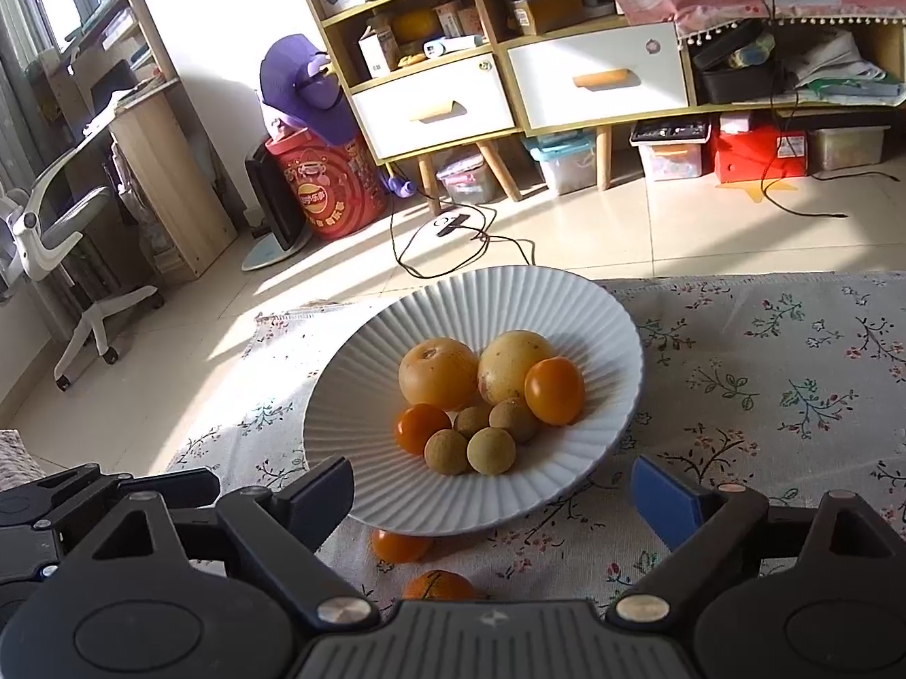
Should a gripper that must stay clear of the yellow-orange tomato @ x=555, y=381 avoid moving right from the orange tomato @ x=419, y=421, as seen by the camera?
=> yes
Dragging the mouse pointer from the orange tomato @ x=419, y=421 to the yellow-orange tomato @ x=555, y=381 in this image, which way would it move, right or left?
=> right
